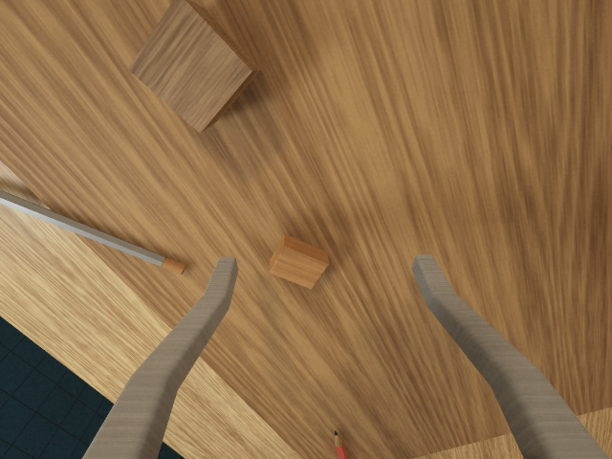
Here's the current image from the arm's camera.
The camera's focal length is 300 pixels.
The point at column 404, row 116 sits 0.156 meters from the camera.
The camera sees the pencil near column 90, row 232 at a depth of 0.176 meters.
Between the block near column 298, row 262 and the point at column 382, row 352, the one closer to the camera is the block near column 298, row 262.
